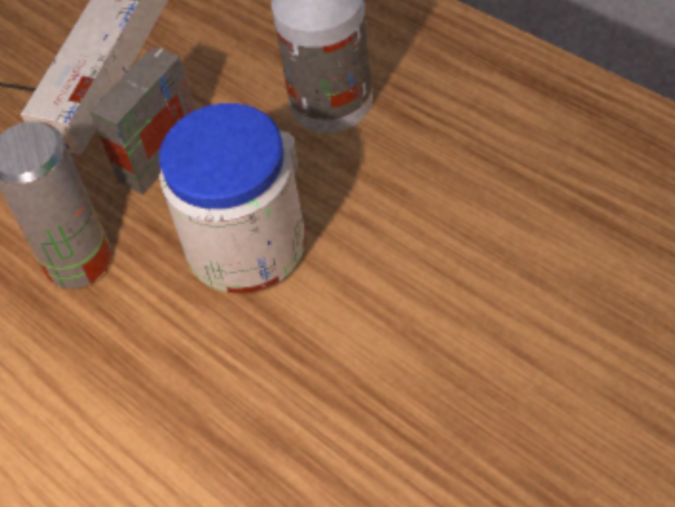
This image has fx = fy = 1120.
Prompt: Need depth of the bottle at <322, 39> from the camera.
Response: 79 centimetres

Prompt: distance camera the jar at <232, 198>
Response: 71 centimetres

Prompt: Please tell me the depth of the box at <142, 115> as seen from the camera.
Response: 81 centimetres

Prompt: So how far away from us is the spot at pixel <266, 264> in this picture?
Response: 77 centimetres

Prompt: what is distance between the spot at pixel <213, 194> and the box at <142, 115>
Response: 14 centimetres

